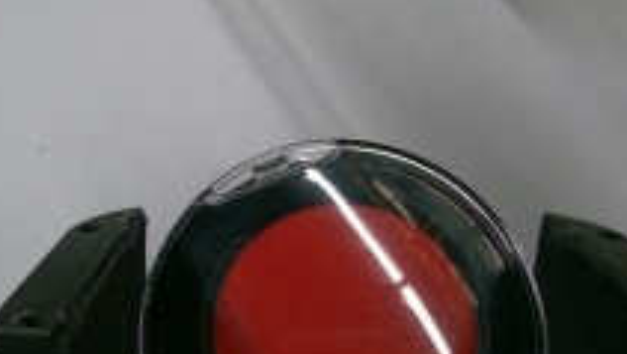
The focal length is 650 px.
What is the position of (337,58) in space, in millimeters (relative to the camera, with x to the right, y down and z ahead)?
(6, -29, 161)

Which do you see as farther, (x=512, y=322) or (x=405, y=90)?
(x=405, y=90)

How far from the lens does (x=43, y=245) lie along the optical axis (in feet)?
0.465

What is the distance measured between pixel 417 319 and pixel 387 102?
83 mm

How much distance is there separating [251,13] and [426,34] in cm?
4.4

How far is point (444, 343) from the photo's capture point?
8.2 cm

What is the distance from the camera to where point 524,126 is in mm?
156

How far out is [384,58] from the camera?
0.161 meters

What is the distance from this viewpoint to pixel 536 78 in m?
0.161

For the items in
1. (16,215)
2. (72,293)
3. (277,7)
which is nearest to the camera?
(72,293)

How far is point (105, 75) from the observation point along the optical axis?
6.19 inches

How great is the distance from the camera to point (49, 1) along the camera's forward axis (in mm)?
164

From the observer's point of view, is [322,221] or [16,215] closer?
[322,221]

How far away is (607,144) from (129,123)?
11.3cm

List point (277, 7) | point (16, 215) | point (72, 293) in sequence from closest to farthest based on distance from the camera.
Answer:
point (72, 293) < point (16, 215) < point (277, 7)

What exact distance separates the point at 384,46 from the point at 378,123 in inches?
0.83

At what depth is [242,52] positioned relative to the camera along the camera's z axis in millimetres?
161

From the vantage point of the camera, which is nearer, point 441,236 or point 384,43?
point 441,236

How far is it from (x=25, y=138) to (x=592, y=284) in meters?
0.127

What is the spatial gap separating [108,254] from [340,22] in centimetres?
10.3

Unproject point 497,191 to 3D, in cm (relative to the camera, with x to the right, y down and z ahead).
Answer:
(4.2, 0.4, 15.0)

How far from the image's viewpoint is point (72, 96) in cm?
15.5

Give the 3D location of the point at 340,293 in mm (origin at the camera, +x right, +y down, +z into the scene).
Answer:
(3, 15, 84)
